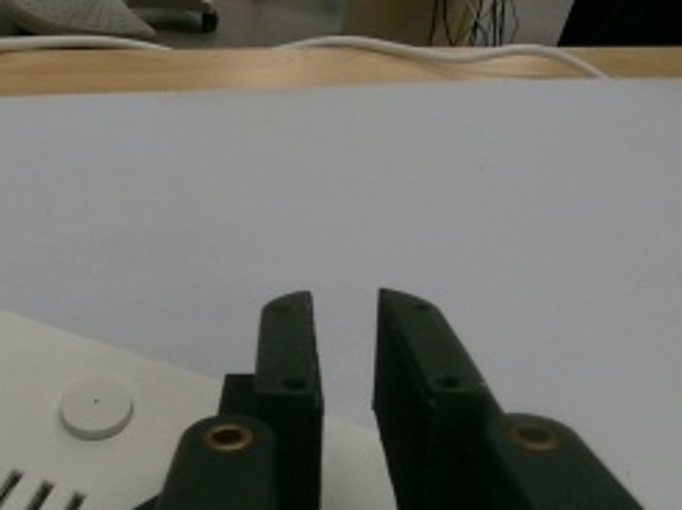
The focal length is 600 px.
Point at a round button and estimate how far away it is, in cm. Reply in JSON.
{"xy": [98, 400], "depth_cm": 12.3}
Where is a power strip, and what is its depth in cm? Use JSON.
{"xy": [12, 419], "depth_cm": 11.9}
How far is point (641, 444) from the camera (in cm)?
17.9
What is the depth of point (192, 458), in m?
0.064
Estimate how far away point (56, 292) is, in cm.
18.9
